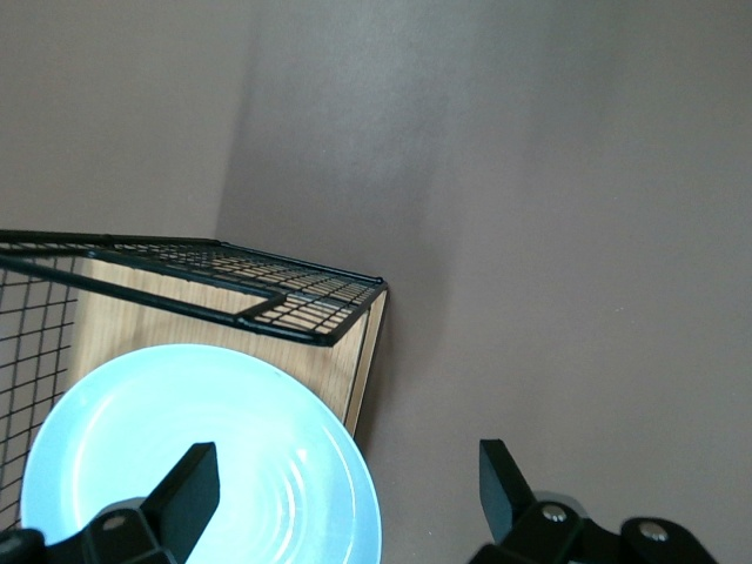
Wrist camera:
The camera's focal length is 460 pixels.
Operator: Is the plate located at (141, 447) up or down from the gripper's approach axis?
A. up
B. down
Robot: B
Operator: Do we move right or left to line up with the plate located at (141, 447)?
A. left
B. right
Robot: A
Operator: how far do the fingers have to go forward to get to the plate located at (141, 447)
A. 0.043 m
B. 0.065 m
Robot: B
